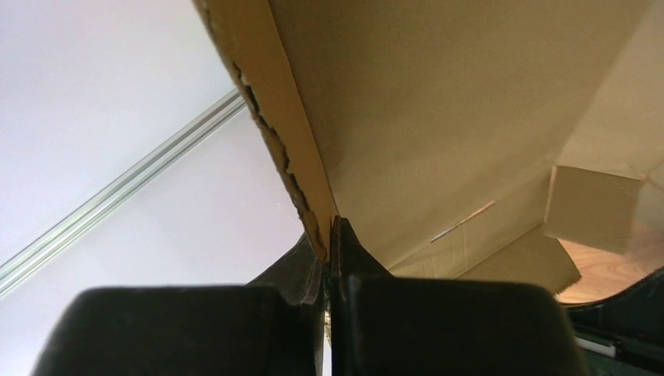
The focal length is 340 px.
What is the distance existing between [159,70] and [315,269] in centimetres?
50.2

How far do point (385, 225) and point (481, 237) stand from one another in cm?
10.6

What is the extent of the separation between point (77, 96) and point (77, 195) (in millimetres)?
232

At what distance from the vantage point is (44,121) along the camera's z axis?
42.2 cm

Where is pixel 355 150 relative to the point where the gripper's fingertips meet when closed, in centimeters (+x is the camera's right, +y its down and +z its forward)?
(1.8, -3.4, 0.2)

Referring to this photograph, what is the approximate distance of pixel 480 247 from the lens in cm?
27.1

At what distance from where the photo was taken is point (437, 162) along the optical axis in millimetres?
181

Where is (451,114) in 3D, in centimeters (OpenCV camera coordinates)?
(5.9, -3.4, 16.1)

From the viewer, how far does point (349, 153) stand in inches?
5.97

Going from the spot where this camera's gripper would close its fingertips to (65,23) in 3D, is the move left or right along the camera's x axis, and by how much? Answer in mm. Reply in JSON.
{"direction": "left", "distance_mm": 269}

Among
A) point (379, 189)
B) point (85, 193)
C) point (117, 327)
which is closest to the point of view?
point (117, 327)

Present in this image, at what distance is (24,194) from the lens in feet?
1.63

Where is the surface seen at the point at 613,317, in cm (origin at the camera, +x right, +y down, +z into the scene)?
(22.1, 10.2, 25.8)

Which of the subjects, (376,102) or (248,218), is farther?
(248,218)

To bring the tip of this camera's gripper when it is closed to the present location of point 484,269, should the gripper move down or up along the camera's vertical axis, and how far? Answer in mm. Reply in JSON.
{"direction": "down", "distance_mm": 52}

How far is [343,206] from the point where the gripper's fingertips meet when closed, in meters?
0.03

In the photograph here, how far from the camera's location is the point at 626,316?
254 mm

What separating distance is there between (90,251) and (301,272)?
0.69 meters

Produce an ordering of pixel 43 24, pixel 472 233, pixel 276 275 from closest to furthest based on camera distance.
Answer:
pixel 276 275 < pixel 472 233 < pixel 43 24

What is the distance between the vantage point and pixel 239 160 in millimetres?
654

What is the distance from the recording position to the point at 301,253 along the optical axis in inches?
3.95

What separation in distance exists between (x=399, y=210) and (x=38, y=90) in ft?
1.45

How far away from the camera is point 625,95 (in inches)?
7.77

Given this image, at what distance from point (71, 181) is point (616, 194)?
701 millimetres

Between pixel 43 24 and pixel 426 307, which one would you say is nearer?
pixel 426 307

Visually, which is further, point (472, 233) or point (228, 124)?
point (228, 124)

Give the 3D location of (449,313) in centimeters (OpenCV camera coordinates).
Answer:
(1.2, 1.2, 3.2)
